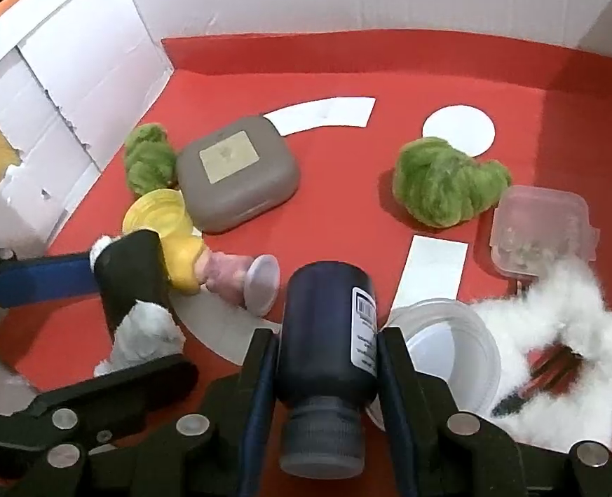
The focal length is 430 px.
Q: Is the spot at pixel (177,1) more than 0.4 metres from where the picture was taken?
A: no
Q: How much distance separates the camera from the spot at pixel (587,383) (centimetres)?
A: roughly 9.4 centimetres
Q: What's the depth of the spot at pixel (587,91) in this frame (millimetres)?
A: roughly 157 millimetres
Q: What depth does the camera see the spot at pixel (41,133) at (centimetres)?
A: roughly 18.3 centimetres
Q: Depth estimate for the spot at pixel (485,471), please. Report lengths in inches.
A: roughly 2.5 inches
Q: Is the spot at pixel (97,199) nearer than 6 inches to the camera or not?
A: no
